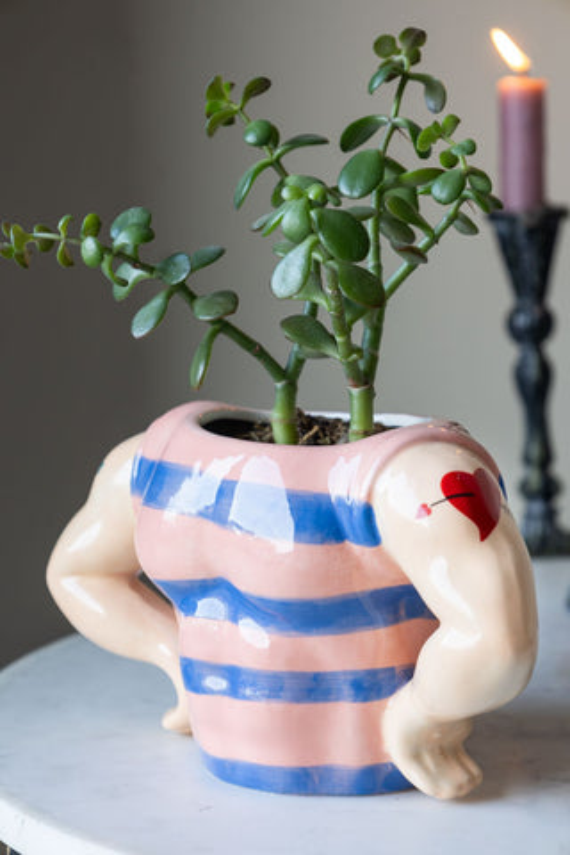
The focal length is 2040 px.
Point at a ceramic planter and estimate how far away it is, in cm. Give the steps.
Pixel: (312, 599)
Edges: (73, 521), (529, 670)
Size in pixels = sqrt((529 - 73)^2 + (670 - 521)^2) = 480 px
True size ≈ 20.5 cm
Depth = focal length * true size / size in pixels = 2040 * 20.5 / 480 = 87.1 cm
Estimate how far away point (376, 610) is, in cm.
86.5
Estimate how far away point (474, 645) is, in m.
0.829
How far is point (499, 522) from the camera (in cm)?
83.7
